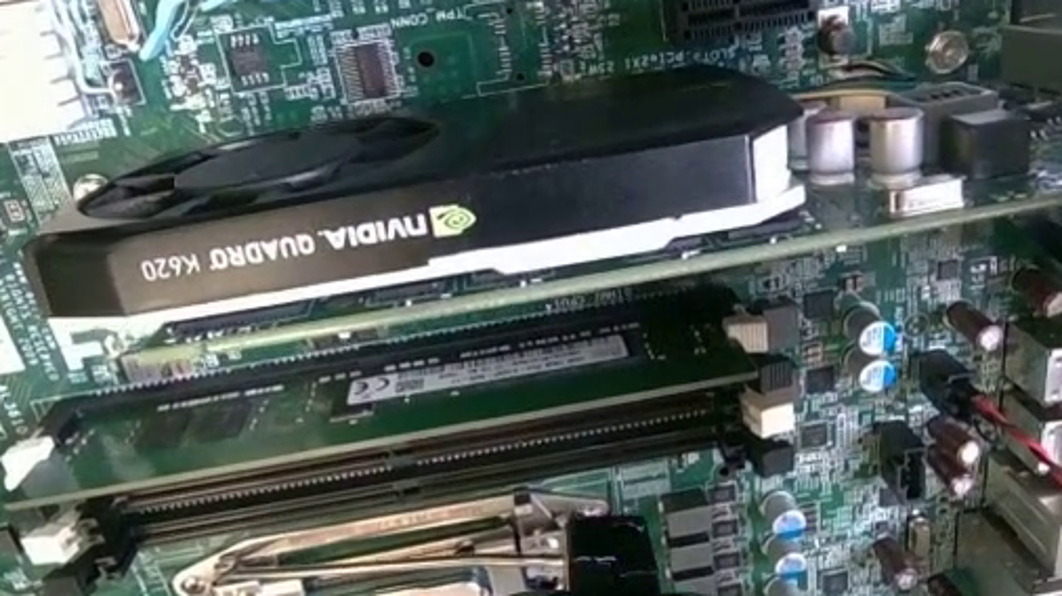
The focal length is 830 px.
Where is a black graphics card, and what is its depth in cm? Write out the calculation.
Pixel: (418, 194)
Edge pixels: (32, 256), (785, 140)
Size in pixels = √((785 - 32)² + (256 - 140)²) = 762 px
Real size ≈ 8.4 cm
Distance = focal length · real size / size in pixels = 830 · 8.4 / 762 = 9.1 cm
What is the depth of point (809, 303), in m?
0.175
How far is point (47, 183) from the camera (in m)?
0.152
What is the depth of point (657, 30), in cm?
15.1
